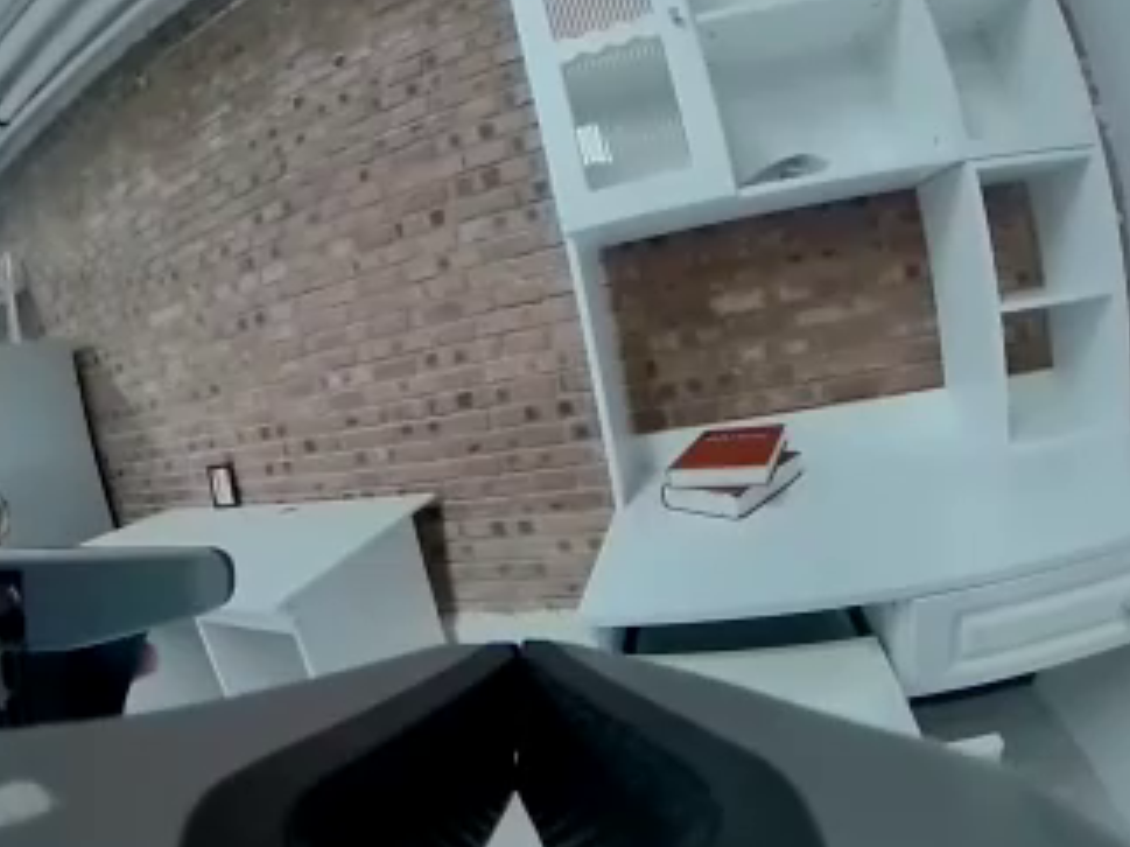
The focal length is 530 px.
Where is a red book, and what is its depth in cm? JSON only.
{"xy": [736, 456], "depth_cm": 85.0}
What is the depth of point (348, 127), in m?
1.333
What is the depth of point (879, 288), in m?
1.016
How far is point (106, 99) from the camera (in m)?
1.643
